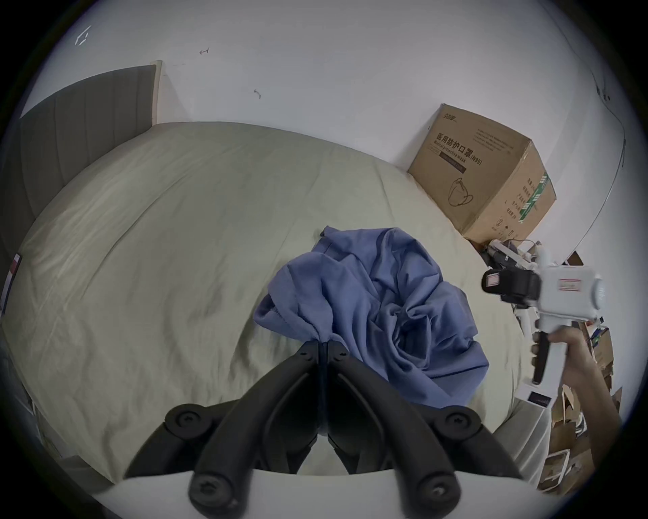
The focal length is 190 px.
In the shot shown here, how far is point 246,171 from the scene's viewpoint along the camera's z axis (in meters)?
0.404

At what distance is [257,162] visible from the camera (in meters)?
0.451

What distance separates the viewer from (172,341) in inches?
5.82

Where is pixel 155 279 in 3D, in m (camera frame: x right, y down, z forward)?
(-0.211, 0.025, 0.179)

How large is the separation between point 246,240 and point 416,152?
1.133 meters

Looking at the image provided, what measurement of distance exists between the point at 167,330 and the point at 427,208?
0.804 m

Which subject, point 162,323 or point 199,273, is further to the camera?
point 199,273

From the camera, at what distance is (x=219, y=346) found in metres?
0.166

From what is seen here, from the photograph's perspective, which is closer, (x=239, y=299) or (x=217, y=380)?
(x=217, y=380)

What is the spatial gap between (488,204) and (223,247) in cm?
82.1

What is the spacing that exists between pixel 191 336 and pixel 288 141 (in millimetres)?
748

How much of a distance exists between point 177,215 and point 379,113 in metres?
1.011

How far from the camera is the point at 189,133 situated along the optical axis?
52.2cm

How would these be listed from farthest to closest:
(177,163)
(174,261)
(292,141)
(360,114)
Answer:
(360,114)
(292,141)
(177,163)
(174,261)

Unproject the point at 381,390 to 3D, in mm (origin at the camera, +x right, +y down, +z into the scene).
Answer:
(22, 51, 62)

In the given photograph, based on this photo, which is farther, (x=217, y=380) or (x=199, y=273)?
(x=199, y=273)

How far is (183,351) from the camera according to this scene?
0.147m

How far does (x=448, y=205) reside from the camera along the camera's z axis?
71.6 cm

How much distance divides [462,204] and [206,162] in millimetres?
910

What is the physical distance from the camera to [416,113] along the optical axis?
2.500 ft

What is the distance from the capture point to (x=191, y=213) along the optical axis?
267 millimetres

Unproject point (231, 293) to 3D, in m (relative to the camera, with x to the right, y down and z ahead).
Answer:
(-0.110, 0.039, 0.210)

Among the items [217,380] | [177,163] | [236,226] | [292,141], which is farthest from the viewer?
[292,141]
